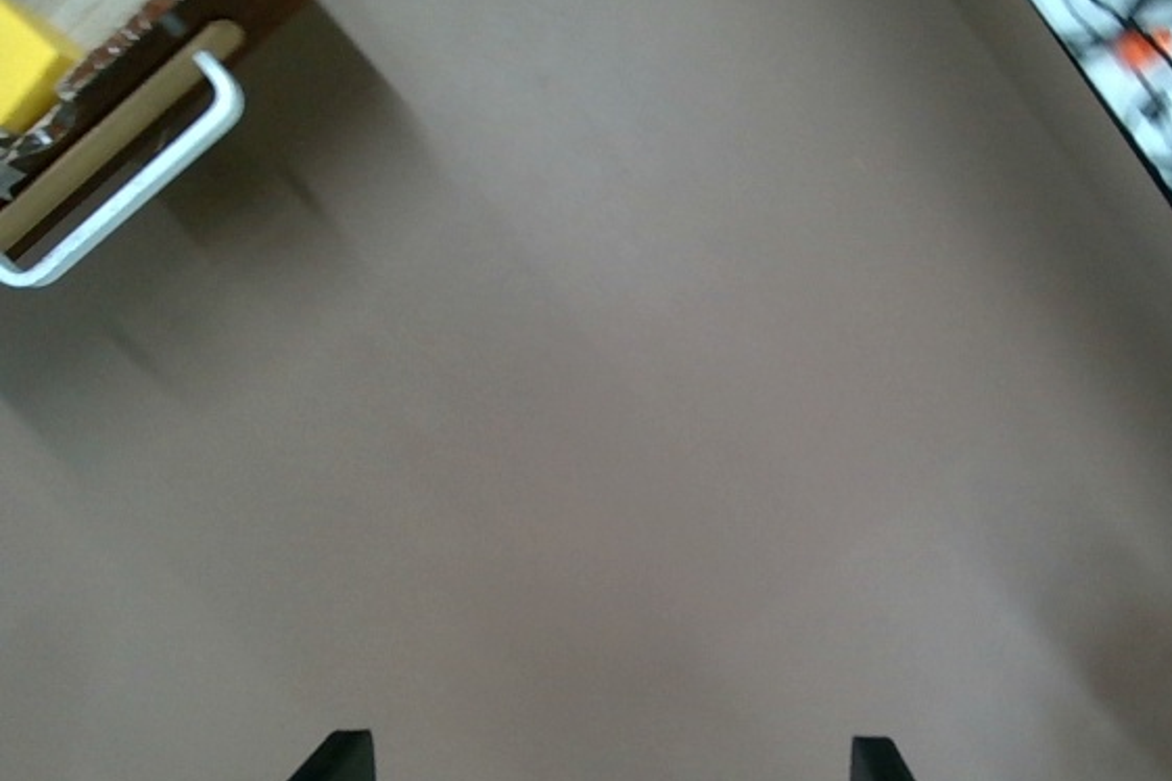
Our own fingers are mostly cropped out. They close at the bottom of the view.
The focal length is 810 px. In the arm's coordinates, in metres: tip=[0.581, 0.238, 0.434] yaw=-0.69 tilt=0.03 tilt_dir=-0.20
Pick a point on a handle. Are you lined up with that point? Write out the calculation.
Handle: at (126, 199)
Going straight down, the gripper lands at: (636, 483)
Offset right in the picture ≈ -0.264 m
Offset up in the picture ≈ 0.177 m
Picture right, in the arm's axes = (cos(yaw), sin(yaw)) = (cos(-0.69), sin(-0.69)) = (0.771, -0.637)
Picture up, in the arm's axes = (-sin(yaw), cos(yaw)) = (0.637, 0.771)
Move = offset right · picture right + offset up · picture up = -0.264 · (0.771, -0.637) + 0.177 · (0.637, 0.771) = (-0.091, 0.305) m
Target = tip + move = (0.581, 0.238) + (-0.091, 0.305) = (0.490, 0.543) m
Length of the move = √((-0.091)² + 0.305²) = 0.318 m
Lined up (within 0.02 m)? 0.318 ≥ 0.02, so no
